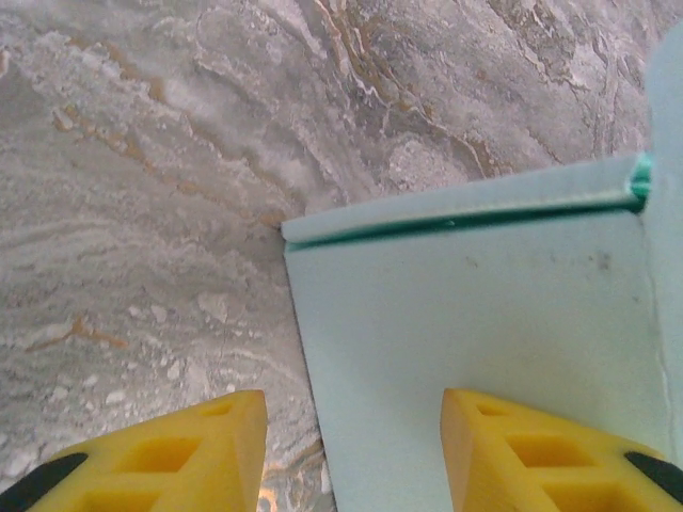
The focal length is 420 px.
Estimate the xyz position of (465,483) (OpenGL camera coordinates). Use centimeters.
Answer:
(2.2, -4.2, -7.6)

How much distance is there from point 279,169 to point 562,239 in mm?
91

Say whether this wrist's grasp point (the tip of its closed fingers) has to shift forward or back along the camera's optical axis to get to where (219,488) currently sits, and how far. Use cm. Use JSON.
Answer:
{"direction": "back", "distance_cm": 2.9}

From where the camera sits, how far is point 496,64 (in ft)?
0.716

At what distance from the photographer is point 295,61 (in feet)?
0.480

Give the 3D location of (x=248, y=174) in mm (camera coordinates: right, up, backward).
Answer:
(-32, 26, -135)

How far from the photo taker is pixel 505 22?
22.4 centimetres

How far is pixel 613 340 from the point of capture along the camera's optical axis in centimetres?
8.2

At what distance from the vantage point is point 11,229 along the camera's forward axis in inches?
3.87

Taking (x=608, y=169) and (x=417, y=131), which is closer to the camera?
(x=608, y=169)

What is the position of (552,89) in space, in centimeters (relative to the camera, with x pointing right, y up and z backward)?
(12.5, 10.2, -25.2)

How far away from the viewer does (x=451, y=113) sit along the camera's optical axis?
7.70 inches

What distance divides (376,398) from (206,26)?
127mm

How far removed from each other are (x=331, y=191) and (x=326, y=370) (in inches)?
2.49

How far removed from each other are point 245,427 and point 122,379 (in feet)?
0.174

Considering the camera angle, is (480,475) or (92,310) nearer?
(480,475)

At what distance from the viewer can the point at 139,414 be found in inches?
4.46

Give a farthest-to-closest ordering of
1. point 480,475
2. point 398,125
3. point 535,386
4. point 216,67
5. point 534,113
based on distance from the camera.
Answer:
point 534,113 > point 398,125 > point 216,67 > point 535,386 > point 480,475

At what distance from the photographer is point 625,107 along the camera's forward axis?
318mm

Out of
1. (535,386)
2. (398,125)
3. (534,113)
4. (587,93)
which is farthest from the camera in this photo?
(587,93)

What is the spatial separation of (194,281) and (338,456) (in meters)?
0.076

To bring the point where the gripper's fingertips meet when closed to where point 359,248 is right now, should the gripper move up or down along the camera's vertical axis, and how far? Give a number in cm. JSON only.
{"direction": "up", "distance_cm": 3.7}

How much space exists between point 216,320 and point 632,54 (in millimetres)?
380

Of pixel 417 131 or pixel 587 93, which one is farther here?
pixel 587 93

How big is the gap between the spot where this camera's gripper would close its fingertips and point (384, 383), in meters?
0.036

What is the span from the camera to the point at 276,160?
5.54 inches

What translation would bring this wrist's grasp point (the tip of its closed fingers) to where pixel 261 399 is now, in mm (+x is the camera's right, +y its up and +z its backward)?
(-20, 4, 2)
